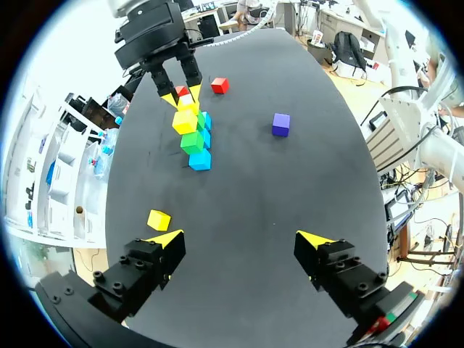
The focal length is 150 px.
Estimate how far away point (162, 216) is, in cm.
24.4
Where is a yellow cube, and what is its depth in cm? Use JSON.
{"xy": [158, 220], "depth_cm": 23.9}
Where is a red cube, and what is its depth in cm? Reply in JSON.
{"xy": [220, 86], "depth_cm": 31.5}
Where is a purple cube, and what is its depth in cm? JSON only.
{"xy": [280, 125], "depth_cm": 25.0}
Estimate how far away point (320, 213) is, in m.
0.22
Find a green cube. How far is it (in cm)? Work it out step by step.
Pixel: (192, 141)
Opposite edges: (189, 133), (195, 153)
Span in pixels = √((195 - 189)² + (153 - 133)²) = 21 px
Actual span ≈ 3.5 cm
Depth = focal length × actual span / span in pixels = 150 × 3.5 / 21 = 25.0 cm
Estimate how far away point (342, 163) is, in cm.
24.0
